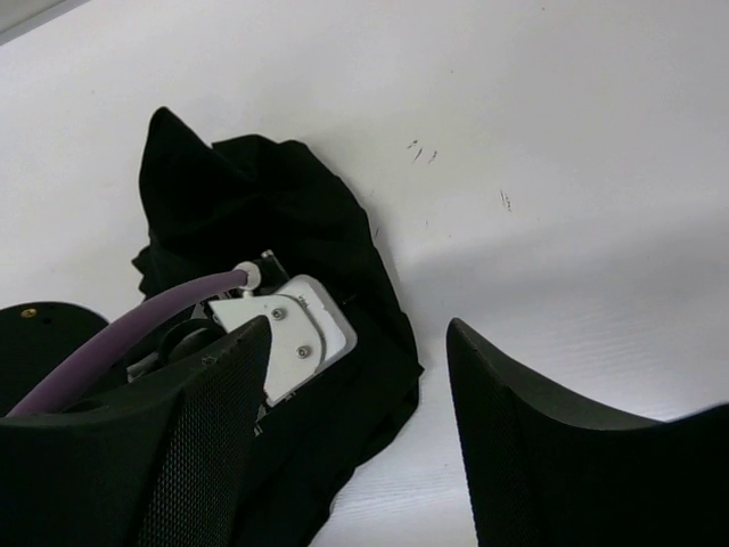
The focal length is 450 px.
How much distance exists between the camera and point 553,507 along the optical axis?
6.3 centimetres

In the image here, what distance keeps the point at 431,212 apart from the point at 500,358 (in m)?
0.310

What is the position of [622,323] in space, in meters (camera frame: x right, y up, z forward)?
(0.206, -0.044, 0.369)

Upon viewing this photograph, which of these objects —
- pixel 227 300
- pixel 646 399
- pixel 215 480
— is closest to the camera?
pixel 215 480

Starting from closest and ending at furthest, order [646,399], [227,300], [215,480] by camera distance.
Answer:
[215,480], [227,300], [646,399]

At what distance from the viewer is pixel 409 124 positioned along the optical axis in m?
0.416

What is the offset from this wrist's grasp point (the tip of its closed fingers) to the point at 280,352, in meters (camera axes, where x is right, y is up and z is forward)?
(-0.035, -0.017, 0.048)

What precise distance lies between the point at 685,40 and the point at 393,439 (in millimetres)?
417

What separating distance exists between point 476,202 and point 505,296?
88mm

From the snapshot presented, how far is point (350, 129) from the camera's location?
16.89 inches

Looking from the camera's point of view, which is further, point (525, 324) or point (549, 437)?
point (525, 324)

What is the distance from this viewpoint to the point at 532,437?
68 millimetres

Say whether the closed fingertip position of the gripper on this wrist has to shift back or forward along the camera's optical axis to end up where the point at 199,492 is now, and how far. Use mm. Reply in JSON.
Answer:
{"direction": "back", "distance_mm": 59}

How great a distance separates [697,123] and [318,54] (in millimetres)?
342

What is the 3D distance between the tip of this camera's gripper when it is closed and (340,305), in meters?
0.234

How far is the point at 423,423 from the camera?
1.326 ft

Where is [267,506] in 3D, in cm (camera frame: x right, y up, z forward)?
(-9.6, -21.0, 39.4)

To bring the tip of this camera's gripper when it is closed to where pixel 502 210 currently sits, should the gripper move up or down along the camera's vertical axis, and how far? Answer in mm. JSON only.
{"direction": "up", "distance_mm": 72}

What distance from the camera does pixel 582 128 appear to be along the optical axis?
0.381 m

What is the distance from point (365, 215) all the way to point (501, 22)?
21.4cm

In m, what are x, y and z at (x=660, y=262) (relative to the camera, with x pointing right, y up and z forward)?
(0.235, 0.006, 0.364)

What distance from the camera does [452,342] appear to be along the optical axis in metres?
0.138

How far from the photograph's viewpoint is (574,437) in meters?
0.054

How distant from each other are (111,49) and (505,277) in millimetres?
494

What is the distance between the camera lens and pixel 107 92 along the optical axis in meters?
0.496

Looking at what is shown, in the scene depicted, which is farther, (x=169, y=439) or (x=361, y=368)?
(x=361, y=368)
